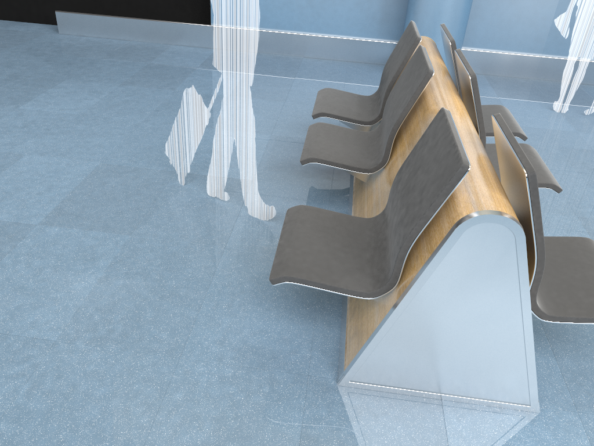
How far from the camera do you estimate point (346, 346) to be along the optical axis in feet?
6.53

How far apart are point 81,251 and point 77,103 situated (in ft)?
6.82

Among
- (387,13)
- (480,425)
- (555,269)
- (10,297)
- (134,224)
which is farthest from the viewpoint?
(387,13)

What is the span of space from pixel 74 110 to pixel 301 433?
325 centimetres

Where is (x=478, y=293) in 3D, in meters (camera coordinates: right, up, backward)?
(0.57, -0.22, -1.61)

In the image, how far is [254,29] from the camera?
232 cm

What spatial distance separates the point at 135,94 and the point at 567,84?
3771mm

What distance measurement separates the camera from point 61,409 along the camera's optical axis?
5.71 feet

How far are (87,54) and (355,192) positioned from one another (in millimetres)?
3706

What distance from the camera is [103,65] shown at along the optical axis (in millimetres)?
4985

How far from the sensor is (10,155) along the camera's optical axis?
10.7 feet

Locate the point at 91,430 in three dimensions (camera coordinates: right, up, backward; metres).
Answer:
(-0.67, -0.68, -1.68)

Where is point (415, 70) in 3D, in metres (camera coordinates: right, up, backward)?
(0.58, 0.75, -2.53)

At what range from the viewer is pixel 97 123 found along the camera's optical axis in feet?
12.4

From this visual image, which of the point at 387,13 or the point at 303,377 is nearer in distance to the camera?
the point at 303,377

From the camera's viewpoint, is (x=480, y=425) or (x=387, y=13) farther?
(x=387, y=13)

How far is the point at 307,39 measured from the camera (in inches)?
221

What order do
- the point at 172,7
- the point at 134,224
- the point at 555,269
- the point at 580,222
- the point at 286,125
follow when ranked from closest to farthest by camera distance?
the point at 555,269, the point at 134,224, the point at 580,222, the point at 286,125, the point at 172,7

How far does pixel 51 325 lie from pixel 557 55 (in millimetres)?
5478

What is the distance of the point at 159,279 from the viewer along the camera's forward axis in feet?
7.70

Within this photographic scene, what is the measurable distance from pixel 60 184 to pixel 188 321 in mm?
1425

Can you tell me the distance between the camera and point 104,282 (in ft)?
7.55

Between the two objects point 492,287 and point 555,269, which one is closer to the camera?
point 492,287
